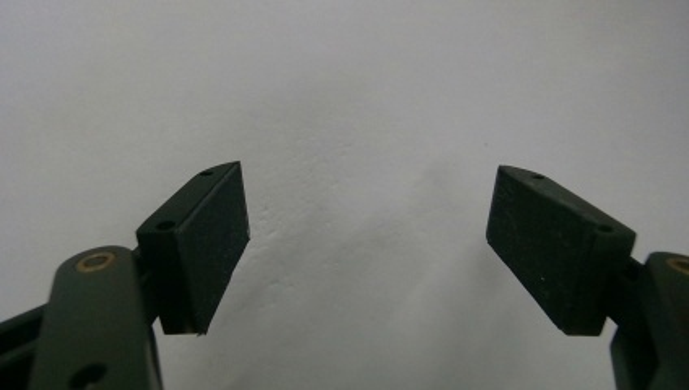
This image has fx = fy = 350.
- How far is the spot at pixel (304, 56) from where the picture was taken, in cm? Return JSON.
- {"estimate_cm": 16.2}
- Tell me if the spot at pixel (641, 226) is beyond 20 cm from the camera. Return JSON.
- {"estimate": false}
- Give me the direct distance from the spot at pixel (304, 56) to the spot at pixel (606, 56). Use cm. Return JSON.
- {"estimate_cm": 13.8}
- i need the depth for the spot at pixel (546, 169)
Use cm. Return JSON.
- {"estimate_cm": 13.9}
